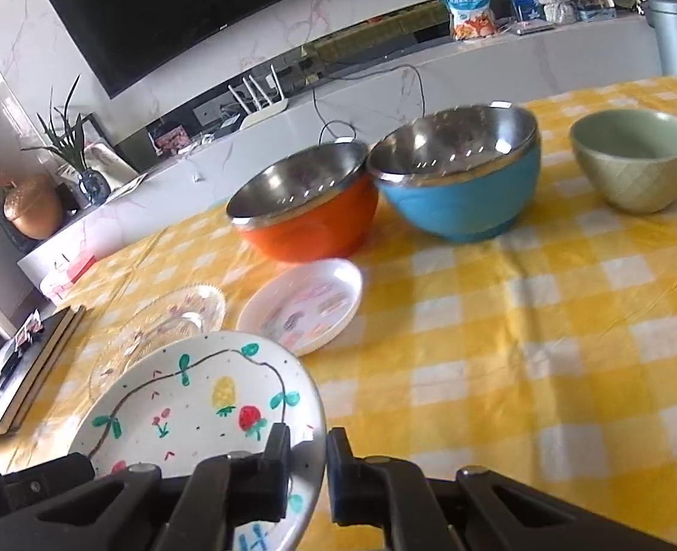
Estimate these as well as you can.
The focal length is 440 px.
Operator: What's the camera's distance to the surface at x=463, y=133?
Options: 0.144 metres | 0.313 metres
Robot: 0.313 metres
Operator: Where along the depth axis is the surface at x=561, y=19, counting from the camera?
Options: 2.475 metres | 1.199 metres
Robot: 1.199 metres
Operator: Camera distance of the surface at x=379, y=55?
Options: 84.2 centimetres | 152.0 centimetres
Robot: 152.0 centimetres
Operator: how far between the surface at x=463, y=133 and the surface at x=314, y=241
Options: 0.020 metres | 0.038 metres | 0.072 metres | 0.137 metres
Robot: 0.137 metres
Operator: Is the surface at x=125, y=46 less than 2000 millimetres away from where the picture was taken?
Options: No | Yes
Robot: Yes
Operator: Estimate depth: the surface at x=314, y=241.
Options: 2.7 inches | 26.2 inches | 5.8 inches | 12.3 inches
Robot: 12.3 inches
